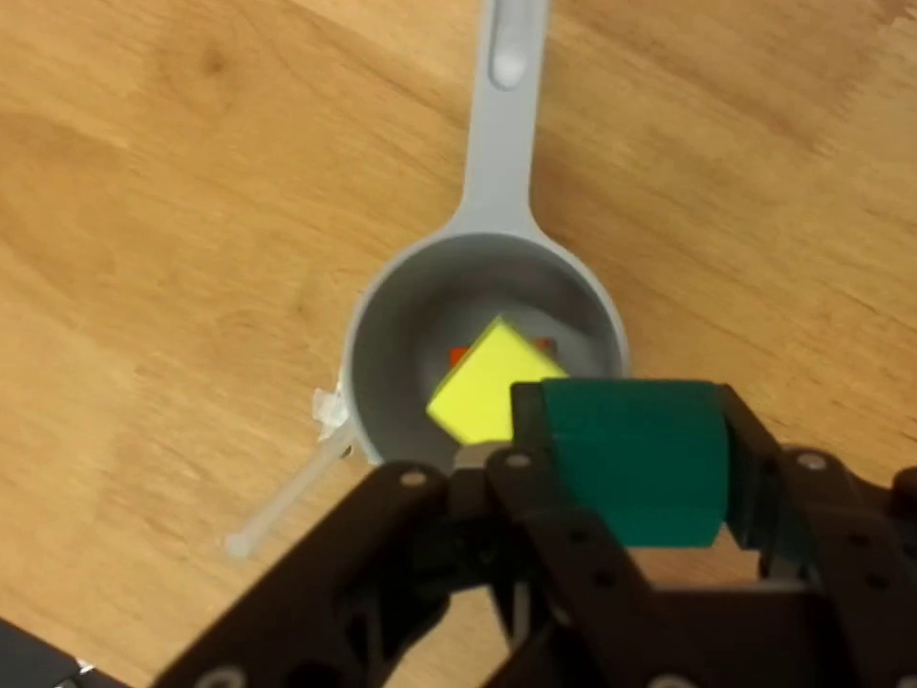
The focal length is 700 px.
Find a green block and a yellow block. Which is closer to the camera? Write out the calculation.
Green block: pixel (636, 428), depth ≈ 14.2 cm
Yellow block: pixel (504, 361), depth ≈ 19.1 cm
Comparison: 14.2 < 19.1
Closer: green block
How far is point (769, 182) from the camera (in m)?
0.24
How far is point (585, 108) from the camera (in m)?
0.24
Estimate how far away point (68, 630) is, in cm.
31.5
